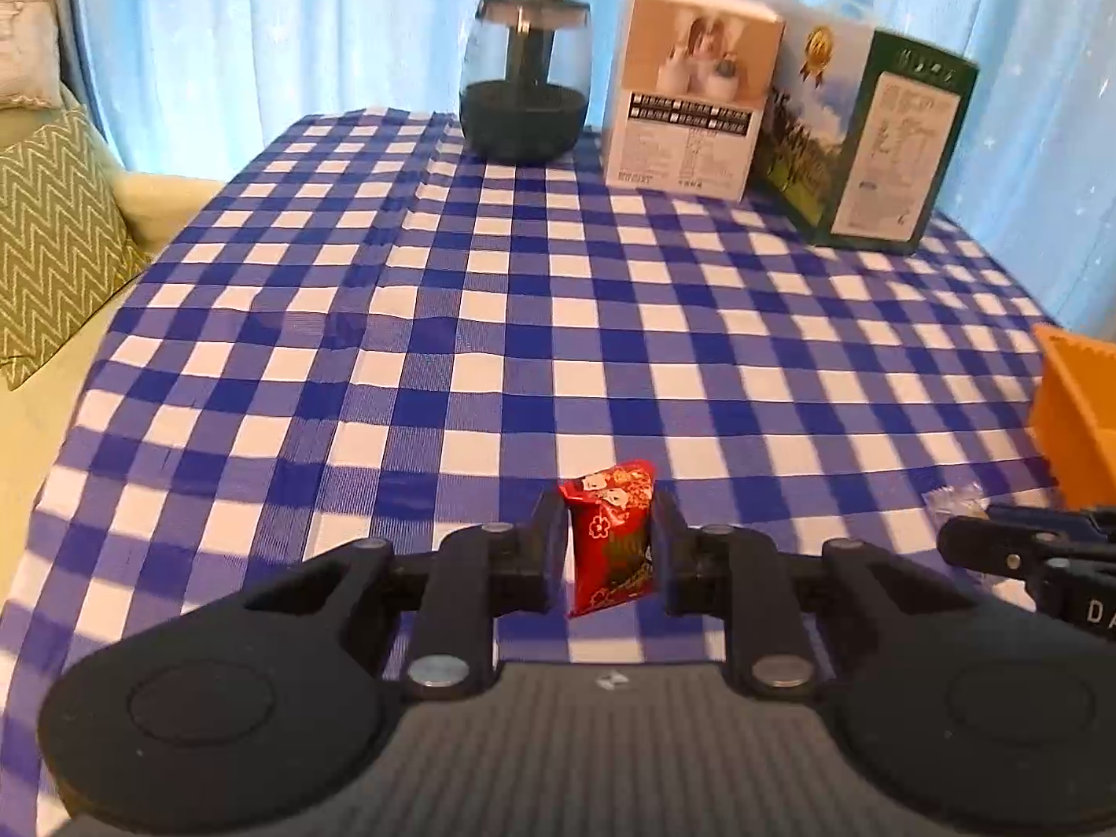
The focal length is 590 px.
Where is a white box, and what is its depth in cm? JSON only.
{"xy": [694, 59], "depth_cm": 44.9}
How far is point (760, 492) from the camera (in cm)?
28.0
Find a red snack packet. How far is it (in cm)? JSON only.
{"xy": [607, 503], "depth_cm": 14.4}
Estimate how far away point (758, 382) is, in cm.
34.0
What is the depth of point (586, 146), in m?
0.58
